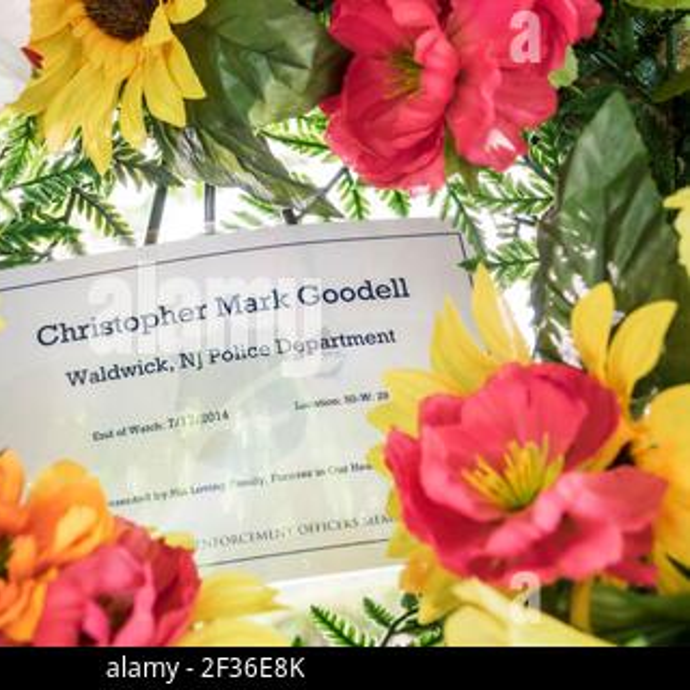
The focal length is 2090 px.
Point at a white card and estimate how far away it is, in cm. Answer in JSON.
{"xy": [221, 380], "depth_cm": 90.2}
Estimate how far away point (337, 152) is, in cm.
92.7
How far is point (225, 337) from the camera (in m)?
0.907
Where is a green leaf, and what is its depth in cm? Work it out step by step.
Position in the image: (236, 162)
Edges: (158, 130), (339, 214)
Apparent size = sqrt((339 - 158)^2 + (214 - 130)^2) = 200 px
Actual size ≈ 8.9 cm
Distance from the camera = focal length * actual size / apparent size = 2090 * 8.9 / 200 = 93.0 cm
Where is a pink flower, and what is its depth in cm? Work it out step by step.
Position in the image: (525, 481)
Edges: (389, 438), (652, 520)
Apparent size = sqrt((652 - 389)^2 + (520 - 438)^2) = 275 px
Actual size ≈ 10.0 cm
Distance from the camera = focal length * actual size / apparent size = 2090 * 10.0 / 275 = 76.0 cm
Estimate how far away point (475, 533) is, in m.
0.757
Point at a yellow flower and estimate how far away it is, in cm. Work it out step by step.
Position in the image: (447, 380)
Edges: (404, 587), (481, 268)
Apparent size = sqrt((481 - 404)^2 + (587 - 268)^2) = 328 px
Actual size ≈ 12.9 cm
Distance from the camera = focal length * actual size / apparent size = 2090 * 12.9 / 328 = 82.2 cm
